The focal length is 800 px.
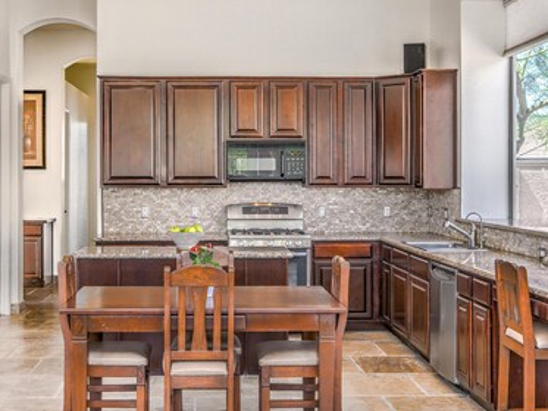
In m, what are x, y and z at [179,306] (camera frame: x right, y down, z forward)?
(-0.44, 0.47, 3.75)

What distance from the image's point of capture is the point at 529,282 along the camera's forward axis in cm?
407

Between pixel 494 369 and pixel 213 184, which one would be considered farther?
pixel 213 184

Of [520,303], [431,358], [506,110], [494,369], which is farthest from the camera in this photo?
[506,110]

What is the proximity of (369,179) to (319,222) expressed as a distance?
0.68 m

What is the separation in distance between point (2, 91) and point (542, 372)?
19.6 ft

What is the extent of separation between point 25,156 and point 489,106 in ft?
19.8

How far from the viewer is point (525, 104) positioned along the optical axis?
22.0 feet

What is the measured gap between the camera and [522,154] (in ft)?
22.3

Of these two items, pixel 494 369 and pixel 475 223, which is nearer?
pixel 494 369

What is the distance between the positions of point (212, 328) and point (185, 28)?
4364mm

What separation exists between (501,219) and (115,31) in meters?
3.94

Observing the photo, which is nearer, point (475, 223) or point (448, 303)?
point (448, 303)

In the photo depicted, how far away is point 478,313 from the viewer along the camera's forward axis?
472cm

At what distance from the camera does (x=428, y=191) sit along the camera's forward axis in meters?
7.78

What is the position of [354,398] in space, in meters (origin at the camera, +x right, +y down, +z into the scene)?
(0.51, 1.21, 5.06)

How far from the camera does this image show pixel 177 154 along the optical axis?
23.9ft

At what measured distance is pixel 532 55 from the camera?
6.52 meters

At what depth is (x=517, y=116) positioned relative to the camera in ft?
22.6

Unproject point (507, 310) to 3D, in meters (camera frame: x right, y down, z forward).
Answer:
(1.17, 0.52, 4.05)

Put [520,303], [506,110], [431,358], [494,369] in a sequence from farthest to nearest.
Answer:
[506,110] > [431,358] > [494,369] > [520,303]

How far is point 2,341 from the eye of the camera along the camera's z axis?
22.0 ft

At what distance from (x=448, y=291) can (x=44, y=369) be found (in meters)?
2.90
